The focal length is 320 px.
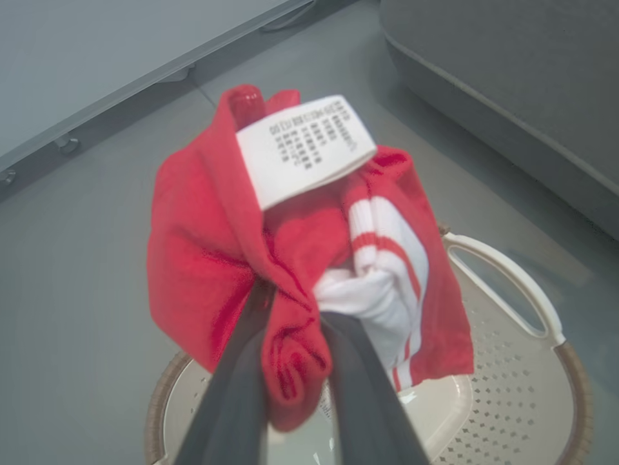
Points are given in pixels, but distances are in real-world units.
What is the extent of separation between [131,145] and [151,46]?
0.158 m

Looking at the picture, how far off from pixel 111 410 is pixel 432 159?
52.9cm

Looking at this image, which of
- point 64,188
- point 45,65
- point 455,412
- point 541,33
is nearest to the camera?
point 541,33

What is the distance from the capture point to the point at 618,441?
31.4 centimetres

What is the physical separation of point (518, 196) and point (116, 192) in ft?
1.943

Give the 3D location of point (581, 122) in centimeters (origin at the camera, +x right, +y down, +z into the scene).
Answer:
(26.3, -10.6, 29.5)

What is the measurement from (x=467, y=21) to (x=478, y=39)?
2.2 cm

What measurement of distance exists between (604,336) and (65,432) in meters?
0.627

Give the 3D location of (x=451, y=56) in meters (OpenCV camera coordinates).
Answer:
(0.166, -0.207, 0.362)

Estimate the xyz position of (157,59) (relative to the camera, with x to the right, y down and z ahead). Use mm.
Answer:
(-238, -270, 472)

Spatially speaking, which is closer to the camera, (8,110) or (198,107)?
(8,110)

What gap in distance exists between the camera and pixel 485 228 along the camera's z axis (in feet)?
1.386

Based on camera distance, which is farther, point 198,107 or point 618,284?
point 198,107

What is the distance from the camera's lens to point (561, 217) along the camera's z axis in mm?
422

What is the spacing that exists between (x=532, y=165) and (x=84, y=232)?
61.4 cm

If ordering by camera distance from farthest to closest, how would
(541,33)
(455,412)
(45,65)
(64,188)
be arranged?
(64,188)
(45,65)
(455,412)
(541,33)

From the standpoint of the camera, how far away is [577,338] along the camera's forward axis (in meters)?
0.361

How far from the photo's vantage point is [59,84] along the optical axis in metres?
0.408

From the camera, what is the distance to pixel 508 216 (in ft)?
1.403

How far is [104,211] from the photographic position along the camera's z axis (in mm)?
461

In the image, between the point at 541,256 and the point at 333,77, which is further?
the point at 333,77

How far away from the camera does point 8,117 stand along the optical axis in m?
0.393

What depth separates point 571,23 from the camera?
0.831 feet
